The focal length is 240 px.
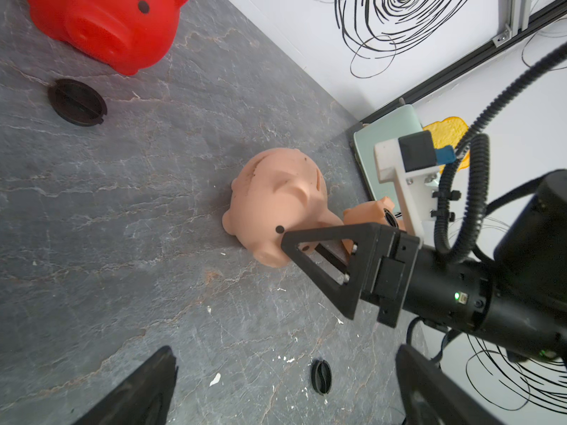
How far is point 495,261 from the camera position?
0.548ft

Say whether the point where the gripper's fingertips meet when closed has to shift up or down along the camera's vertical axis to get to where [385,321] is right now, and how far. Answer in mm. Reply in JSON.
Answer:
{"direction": "down", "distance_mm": 22}

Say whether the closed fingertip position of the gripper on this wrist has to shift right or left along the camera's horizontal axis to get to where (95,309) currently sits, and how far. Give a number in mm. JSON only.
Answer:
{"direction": "left", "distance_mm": 127}

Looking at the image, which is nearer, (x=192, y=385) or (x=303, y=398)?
(x=192, y=385)

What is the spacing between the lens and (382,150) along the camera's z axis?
8.12 inches

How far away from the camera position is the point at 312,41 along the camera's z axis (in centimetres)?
55.8

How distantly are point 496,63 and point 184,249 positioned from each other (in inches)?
35.13

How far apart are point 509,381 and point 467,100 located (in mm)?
693

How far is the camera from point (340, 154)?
578 millimetres

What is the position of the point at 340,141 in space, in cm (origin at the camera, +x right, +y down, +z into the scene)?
(14.4, -16.7, 60.4)

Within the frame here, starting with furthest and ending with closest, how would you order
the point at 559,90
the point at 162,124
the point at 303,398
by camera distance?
the point at 559,90 → the point at 303,398 → the point at 162,124

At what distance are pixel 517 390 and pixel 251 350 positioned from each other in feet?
2.364

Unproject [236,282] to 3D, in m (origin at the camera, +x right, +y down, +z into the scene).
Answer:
(-0.050, 0.069, 0.250)

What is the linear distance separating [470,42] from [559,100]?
0.246 metres

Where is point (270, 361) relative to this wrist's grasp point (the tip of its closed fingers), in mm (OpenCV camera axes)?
(-14, 97, 157)

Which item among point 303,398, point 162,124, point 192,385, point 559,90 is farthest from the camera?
point 559,90

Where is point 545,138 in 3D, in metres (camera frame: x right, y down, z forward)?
(0.632, -0.168, 0.572)

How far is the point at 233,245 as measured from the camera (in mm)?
261

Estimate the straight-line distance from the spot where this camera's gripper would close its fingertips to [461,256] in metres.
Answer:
0.128

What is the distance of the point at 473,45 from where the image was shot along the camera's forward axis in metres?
0.645

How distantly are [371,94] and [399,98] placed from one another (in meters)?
0.104

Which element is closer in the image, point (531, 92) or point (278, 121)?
point (278, 121)

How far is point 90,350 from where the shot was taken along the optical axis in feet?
0.500

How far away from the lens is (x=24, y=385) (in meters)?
0.129

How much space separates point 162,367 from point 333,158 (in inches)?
20.29

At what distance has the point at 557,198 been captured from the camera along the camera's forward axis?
0.125 m

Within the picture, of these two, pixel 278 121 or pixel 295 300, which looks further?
pixel 278 121
